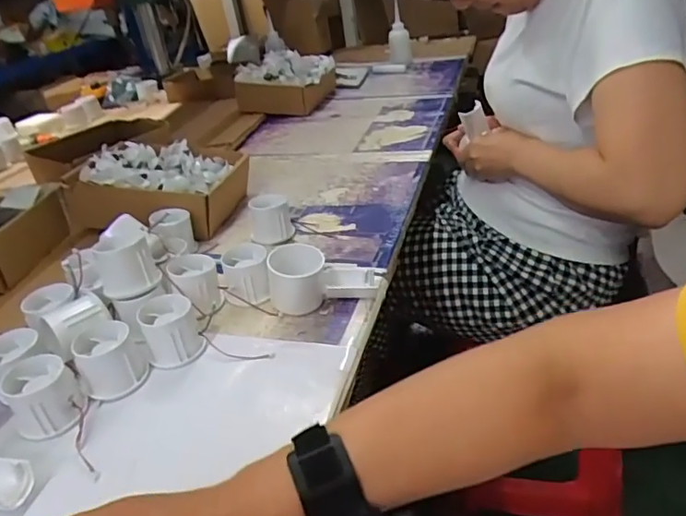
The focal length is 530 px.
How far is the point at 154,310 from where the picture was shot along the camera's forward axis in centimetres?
53.0

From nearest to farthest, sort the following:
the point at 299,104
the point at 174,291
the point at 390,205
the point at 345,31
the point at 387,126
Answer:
the point at 174,291, the point at 390,205, the point at 387,126, the point at 299,104, the point at 345,31

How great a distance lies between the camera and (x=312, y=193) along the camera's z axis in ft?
2.749

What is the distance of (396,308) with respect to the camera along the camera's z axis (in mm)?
907

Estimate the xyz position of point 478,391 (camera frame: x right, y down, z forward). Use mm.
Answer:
(82, 81, 324)

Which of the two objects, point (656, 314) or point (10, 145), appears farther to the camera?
point (10, 145)

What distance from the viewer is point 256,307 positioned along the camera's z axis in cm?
57.5

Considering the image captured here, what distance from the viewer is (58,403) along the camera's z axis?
1.486 feet

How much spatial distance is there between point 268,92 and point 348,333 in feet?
2.587

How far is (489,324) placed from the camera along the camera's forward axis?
815mm

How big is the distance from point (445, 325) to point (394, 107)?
542mm

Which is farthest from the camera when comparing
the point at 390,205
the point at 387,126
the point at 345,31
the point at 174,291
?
the point at 345,31

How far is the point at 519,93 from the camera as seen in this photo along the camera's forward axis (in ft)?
2.371

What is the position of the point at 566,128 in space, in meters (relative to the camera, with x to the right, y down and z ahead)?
(0.288, -0.166, 0.685)

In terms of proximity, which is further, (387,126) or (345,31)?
(345,31)

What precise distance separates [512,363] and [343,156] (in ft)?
2.257

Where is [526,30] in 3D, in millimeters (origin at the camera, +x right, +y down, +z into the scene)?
(261, -323, 755)

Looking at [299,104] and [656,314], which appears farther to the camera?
[299,104]

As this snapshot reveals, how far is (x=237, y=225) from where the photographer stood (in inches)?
30.39

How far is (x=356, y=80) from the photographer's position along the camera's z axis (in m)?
1.382

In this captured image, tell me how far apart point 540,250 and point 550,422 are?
0.507m

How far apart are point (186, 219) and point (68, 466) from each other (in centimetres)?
34.2
